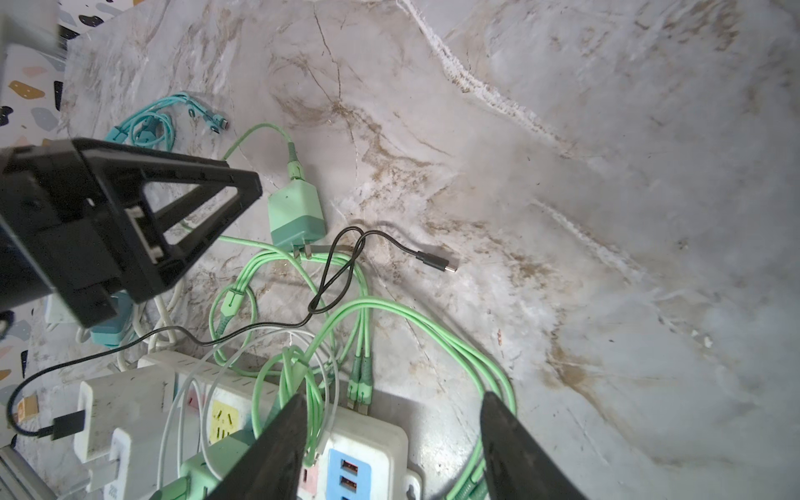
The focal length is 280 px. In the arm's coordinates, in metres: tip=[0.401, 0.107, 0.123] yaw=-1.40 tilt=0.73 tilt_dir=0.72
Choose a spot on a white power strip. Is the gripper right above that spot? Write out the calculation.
White power strip: at (359, 467)
Spot straight below the gripper: (460, 351)
Gap right in the image ≈ -0.062 m
Gap up in the image ≈ -0.070 m
Image right, in the arm's axes = (cos(yaw), sin(yaw)) = (cos(-1.40), sin(-1.40)) = (0.170, -0.985)
Image up, in the arm's axes = (-sin(yaw), cos(yaw)) = (0.985, 0.170)
Move = gap right × image right + gap up × image up = -0.062 × (0.170, -0.985) + (-0.070) × (0.985, 0.170) = (-0.079, 0.049) m
Goal = tip + move = (0.401, 0.107) + (-0.079, 0.049) = (0.322, 0.156) m
Distance to move = √((-0.079)² + 0.049²) = 0.093 m
Lined up (within 0.02 m)? 0.093 ≥ 0.02, so no
